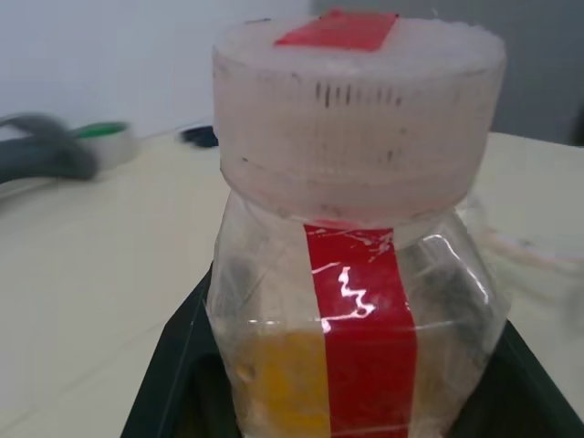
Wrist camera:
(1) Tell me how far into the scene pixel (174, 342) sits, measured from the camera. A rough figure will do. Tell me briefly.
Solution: It's roughly 6cm from the lens.
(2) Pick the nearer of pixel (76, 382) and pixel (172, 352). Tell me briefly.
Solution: Should be pixel (172, 352).
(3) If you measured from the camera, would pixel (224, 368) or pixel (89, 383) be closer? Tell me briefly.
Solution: Looks like pixel (224, 368).
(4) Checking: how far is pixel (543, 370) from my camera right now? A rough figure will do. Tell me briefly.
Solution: Roughly 6cm from the viewpoint.
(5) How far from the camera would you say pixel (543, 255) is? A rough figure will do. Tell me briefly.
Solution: It's 30cm away.
